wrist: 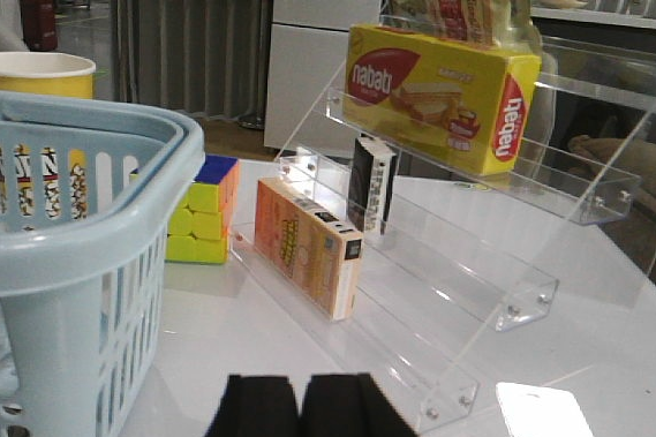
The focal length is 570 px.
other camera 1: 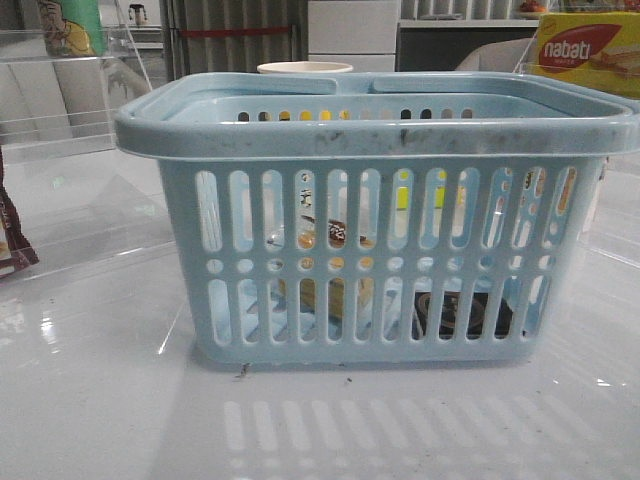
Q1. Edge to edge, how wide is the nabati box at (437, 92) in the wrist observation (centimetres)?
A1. 9.0

